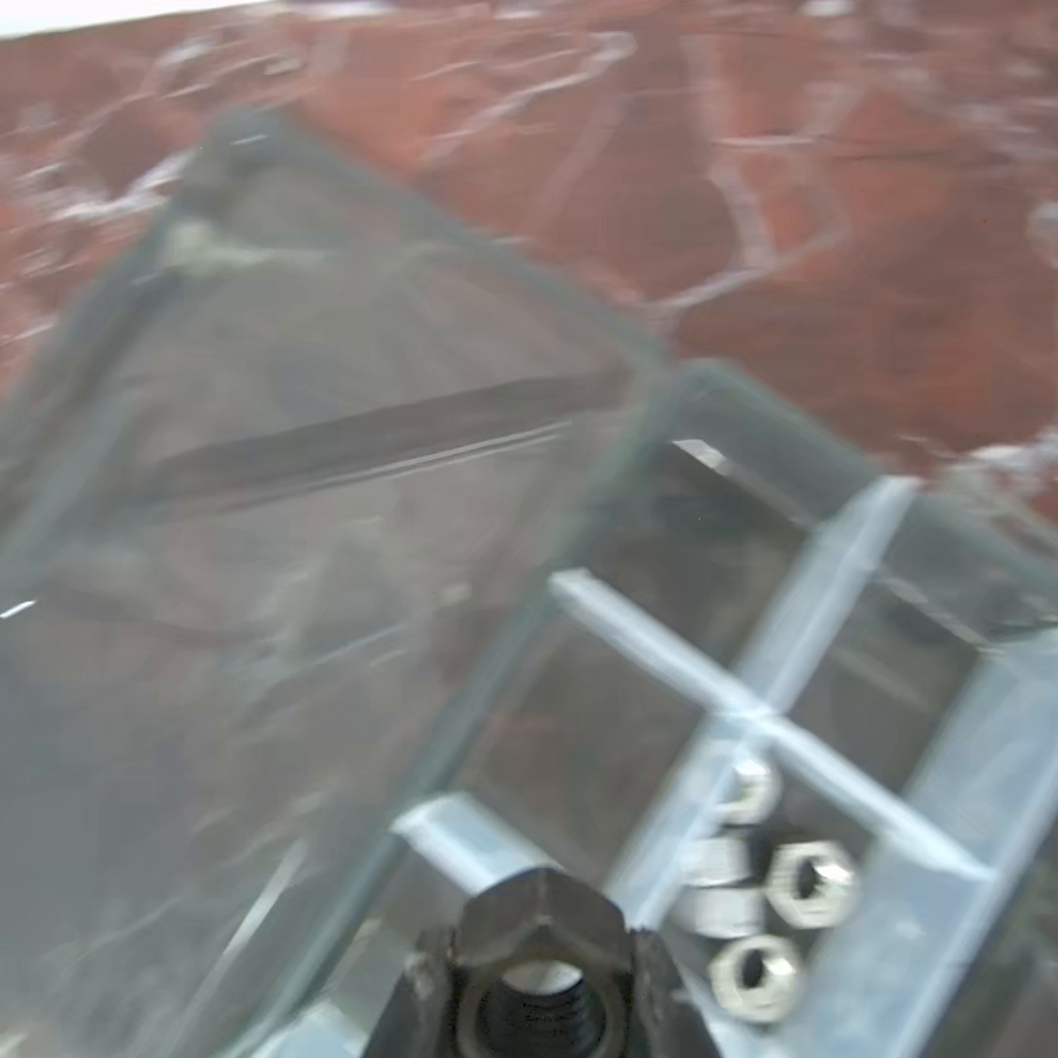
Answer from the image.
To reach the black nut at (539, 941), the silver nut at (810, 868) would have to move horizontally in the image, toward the left.
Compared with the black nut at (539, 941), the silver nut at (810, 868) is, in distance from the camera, farther.
